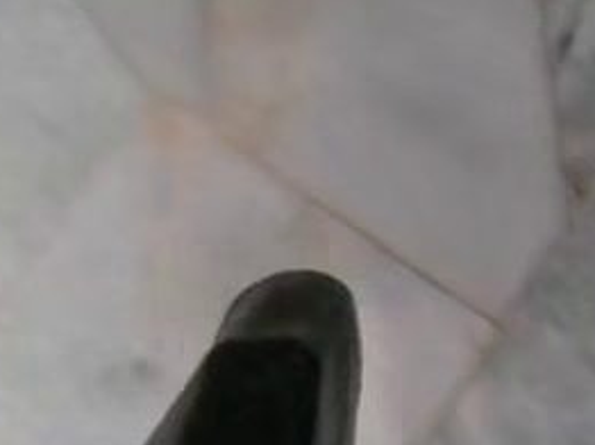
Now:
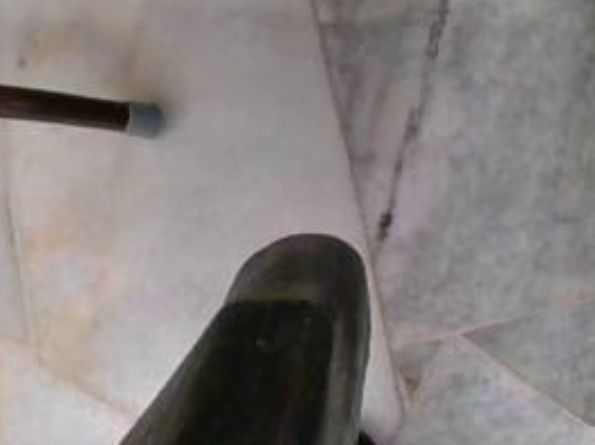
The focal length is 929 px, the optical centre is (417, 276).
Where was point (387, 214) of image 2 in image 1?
[568, 33]
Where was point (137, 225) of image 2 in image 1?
[327, 21]
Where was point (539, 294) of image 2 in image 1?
out of view
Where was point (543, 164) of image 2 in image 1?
out of view
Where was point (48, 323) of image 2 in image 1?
[233, 101]
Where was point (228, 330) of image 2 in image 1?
on the gripper
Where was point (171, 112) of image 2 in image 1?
out of view
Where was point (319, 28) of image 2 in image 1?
out of view
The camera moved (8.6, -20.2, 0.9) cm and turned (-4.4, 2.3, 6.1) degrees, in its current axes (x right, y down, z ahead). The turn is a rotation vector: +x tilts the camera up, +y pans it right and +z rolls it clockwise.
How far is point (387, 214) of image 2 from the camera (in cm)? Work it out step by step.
Same point in image 1: (568, 33)
Lens distortion: small
Corrected for the turn = (568, 33) rotated by (4.4, -2.3, -6.1) degrees = (502, -56)
Parallax in y = -56 - 214 = -270 px
Pixels from centre = -56 - 276 = -332 px
Depth = (focal length × move down - pixels from centre × move ahead) / parallax = (929 × (-20.2) - (-332) × 0.9) / (-270) = (-18765.8 - (-298.8)) / (-270) = -18467 / (-270) = 68.4 cm
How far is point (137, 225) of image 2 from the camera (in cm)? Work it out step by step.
Same point in image 1: (327, 21)
Lens distortion: small
Corrected for the turn = (327, 21) rotated by (4.4, -2.3, -6.1) degrees = (255, -46)
Parallax in y = -46 - 225 = -271 px
Pixels from centre = -46 - 276 = -322 px
Depth = (focal length × move down - pixels from centre × move ahead) / parallax = (929 × (-20.2) - (-322) × 0.9) / (-271) = (-18765.8 - (-289.8)) / (-271) = -18476 / (-271) = 68.2 cm
